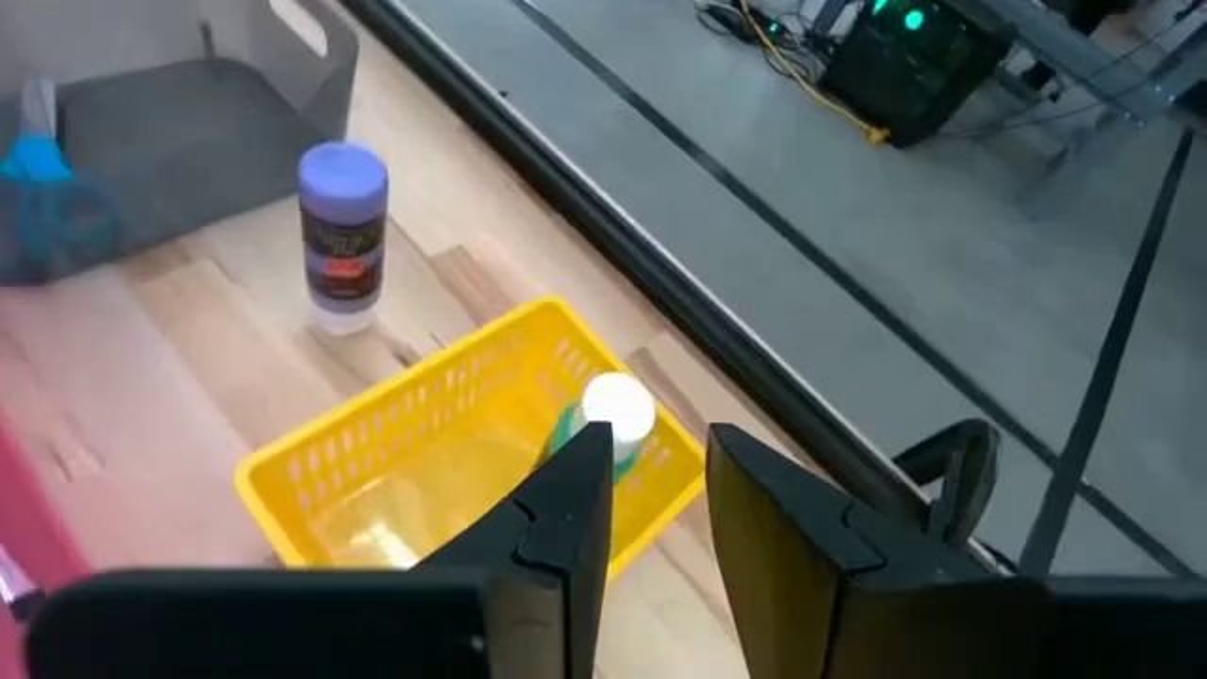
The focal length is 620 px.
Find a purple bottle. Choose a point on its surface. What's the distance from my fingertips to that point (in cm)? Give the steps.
Where the fingertips would meet: pixel (663, 446), depth ≈ 10.9 cm
Purple bottle: pixel (342, 170), depth ≈ 23.9 cm
Forward = object depth − fingertip depth = 23.9 − 10.9 = 13.0 cm
Right of the fingertips ≈ -11.3 cm
Down from the fingertips ≈ -8.6 cm
Straight-line distance = √(forward² + right² + down²) = √(13.0² + (-11.3)² + (-8.6)²) = 19.3 cm
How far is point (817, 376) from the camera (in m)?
1.653
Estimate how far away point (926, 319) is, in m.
1.953
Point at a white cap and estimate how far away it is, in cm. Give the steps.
Pixel: (617, 398)
Opposite edges: (595, 377), (642, 438)
Span in the image = √((642 − 595)² + (438 − 377)²) = 77 px
Real span ≈ 2.7 cm
Distance from the camera = focal length × real span / span in the image = 620 × 2.7 / 77 = 21.7 cm
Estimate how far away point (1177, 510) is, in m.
1.803
